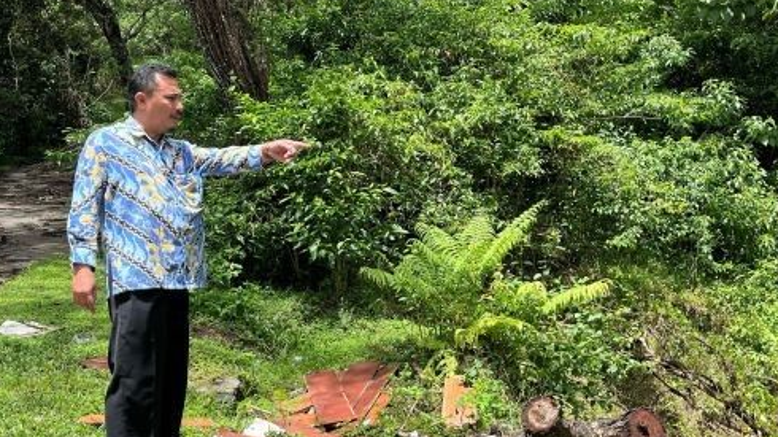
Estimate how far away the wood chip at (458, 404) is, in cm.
502.0
